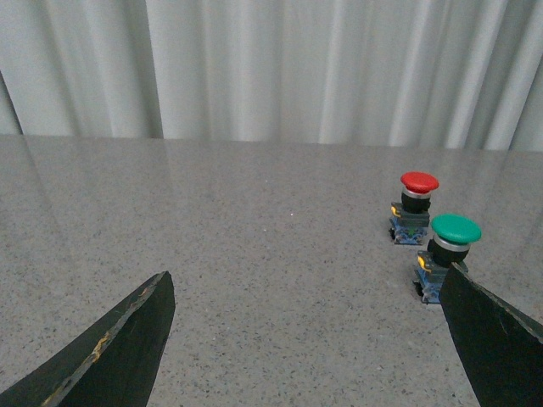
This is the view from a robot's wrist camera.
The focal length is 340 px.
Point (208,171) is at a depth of 0.557 m.
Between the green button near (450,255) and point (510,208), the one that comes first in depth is the green button near (450,255).
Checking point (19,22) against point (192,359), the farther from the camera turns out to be point (19,22).
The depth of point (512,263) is 0.354 m.
